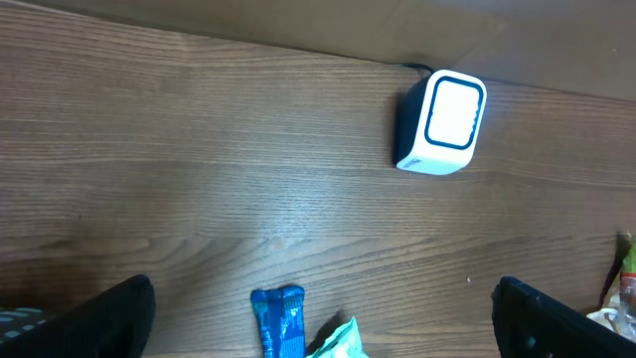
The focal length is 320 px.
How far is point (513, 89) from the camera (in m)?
0.548
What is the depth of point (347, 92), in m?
0.458
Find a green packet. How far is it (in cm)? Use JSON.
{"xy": [348, 333], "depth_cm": 36.9}
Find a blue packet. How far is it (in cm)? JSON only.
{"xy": [276, 303], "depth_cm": 36.7}
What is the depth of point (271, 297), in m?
0.374
